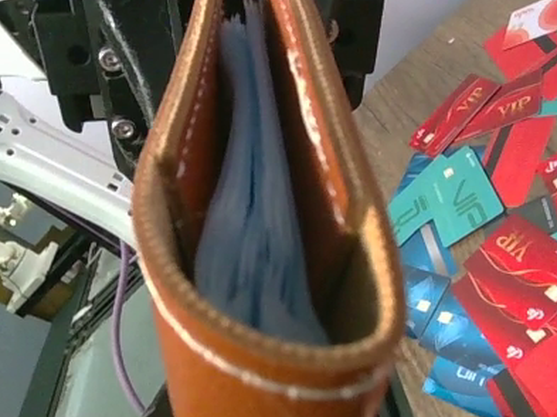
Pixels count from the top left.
point (342, 386)-to-point (467, 366) depth gap = 13 inches
nearest pick (point (406, 190), point (452, 237)) = point (452, 237)
point (404, 175) depth from viewpoint = 21 inches
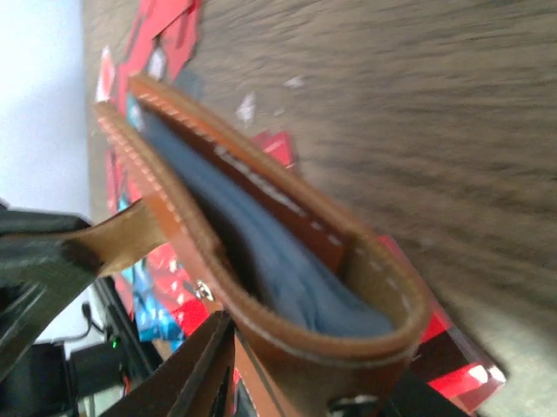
point (481, 232)-to-point (141, 332) depth gap = 12 inches
nearest pick (point (390, 35), point (501, 206)) = point (501, 206)
point (479, 301) depth from viewpoint = 4 inches
